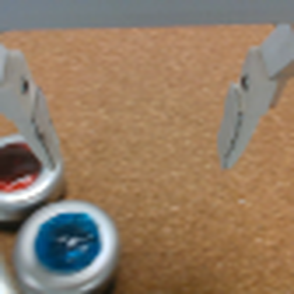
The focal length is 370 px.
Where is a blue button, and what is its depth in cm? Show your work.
Position in the image: (68, 243)
Edges: (36, 243), (99, 243)
Apparent span = 99 - 36 = 63 px
Actual span ~ 3.9 cm
Distance = focal length * actual span / apparent span = 370 * 3.9 / 63 = 22.9 cm
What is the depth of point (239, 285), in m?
0.27
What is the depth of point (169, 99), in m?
0.39
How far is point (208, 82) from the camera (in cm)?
41.0
